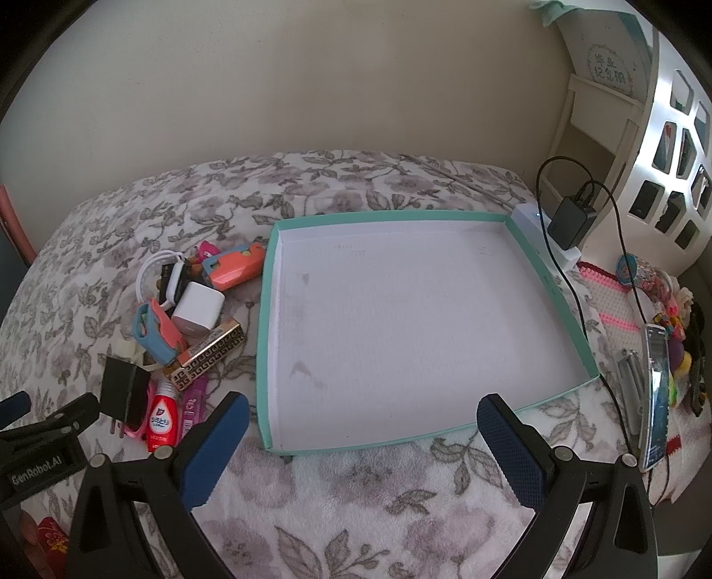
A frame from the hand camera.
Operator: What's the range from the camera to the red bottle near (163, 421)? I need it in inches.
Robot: 6.6 inches
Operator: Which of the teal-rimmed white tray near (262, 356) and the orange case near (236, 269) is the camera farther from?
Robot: the orange case
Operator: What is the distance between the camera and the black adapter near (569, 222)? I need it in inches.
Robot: 10.0 inches
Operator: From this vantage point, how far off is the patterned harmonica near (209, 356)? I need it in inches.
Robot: 8.0 inches
